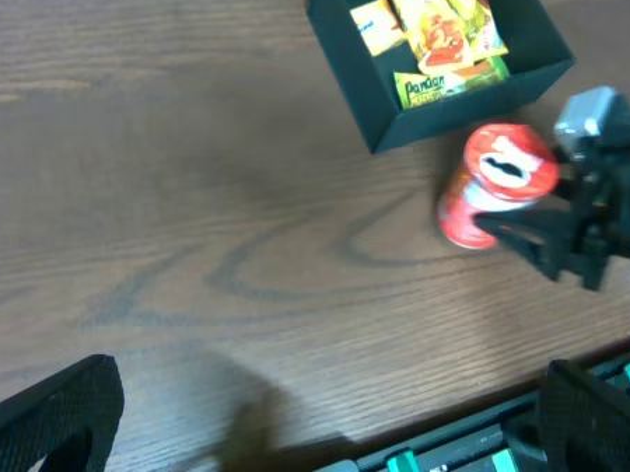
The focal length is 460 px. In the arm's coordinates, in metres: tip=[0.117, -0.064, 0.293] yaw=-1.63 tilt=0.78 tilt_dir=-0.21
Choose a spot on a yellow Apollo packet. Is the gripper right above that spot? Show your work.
Yellow Apollo packet: pixel (381, 31)
Spot straight below the gripper: (271, 370)
Error right in the image ≈ 0.098 m
Error up in the image ≈ 0.330 m
Image right, in the arm's axes = (cos(yaw), sin(yaw)) = (cos(-1.63), sin(-1.63)) = (-0.059, -0.998)
Image up, in the arm's axes = (-sin(yaw), cos(yaw)) = (0.998, -0.059)
Move = error right × image right + error up × image up = 0.098 × (-0.059, -0.998) + 0.330 × (0.998, -0.059) = (0.324, -0.117) m
New position = tip + move = (0.117, -0.064) + (0.324, -0.117) = (0.441, -0.181) m
Distance to move = √(0.324² + (-0.117)²) = 0.344 m
Lined up (within 0.02 m)? 0.344 ≥ 0.02, so no
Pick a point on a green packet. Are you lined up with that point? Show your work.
Green packet: pixel (424, 88)
Spot straight below the gripper: (271, 370)
Error right in the image ≈ 0.141 m
Error up in the image ≈ 0.269 m
Image right, in the arm's axes = (cos(yaw), sin(yaw)) = (cos(-1.63), sin(-1.63)) = (-0.059, -0.998)
Image up, in the arm's axes = (-sin(yaw), cos(yaw)) = (0.998, -0.059)
Move = error right × image right + error up × image up = 0.141 × (-0.059, -0.998) + 0.269 × (0.998, -0.059) = (0.260, -0.157) m
New position = tip + move = (0.117, -0.064) + (0.260, -0.157) = (0.377, -0.221) m
Distance to move = √(0.260² + (-0.157)²) = 0.304 m
Lined up (within 0.02 m)? 0.304 ≥ 0.02, so no
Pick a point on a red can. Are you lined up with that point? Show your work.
Red can: pixel (508, 172)
Spot straight below the gripper: (271, 370)
Error right in the image ≈ 0.171 m
Error up in the image ≈ 0.144 m
Image right, in the arm's axes = (cos(yaw), sin(yaw)) = (cos(-1.63), sin(-1.63)) = (-0.059, -0.998)
Image up, in the arm's axes = (-sin(yaw), cos(yaw)) = (0.998, -0.059)
Move = error right × image right + error up × image up = 0.171 × (-0.059, -0.998) + 0.144 × (0.998, -0.059) = (0.134, -0.179) m
New position = tip + move = (0.117, -0.064) + (0.134, -0.179) = (0.251, -0.243) m
Distance to move = √(0.134² + (-0.179)²) = 0.224 m
Lined up (within 0.02 m)? 0.224 ≥ 0.02, so no
